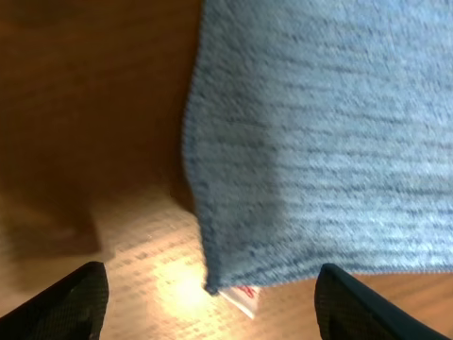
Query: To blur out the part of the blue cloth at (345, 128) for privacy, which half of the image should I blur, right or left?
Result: right
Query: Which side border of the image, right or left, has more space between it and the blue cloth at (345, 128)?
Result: left
